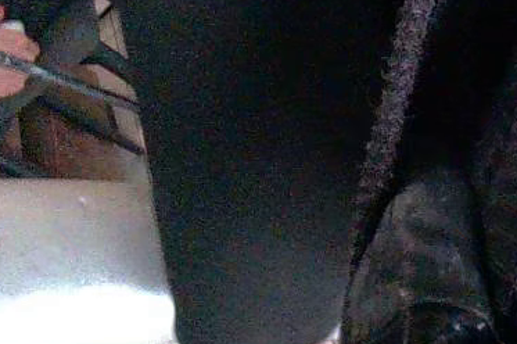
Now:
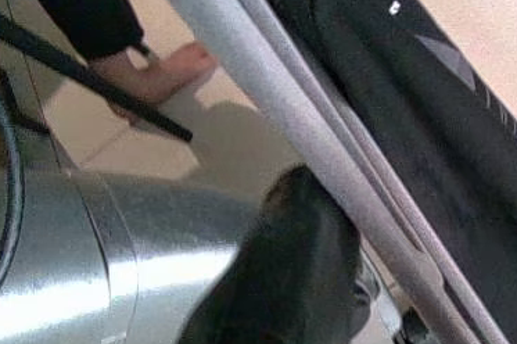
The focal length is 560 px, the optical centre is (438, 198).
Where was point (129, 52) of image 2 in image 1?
hidden
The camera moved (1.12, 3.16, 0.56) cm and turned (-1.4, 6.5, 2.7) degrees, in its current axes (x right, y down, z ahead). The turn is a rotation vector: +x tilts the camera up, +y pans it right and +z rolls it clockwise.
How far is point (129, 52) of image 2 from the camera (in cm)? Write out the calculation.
Same point in image 1: hidden, so can't triangulate
Depth ≈ 107.0 cm
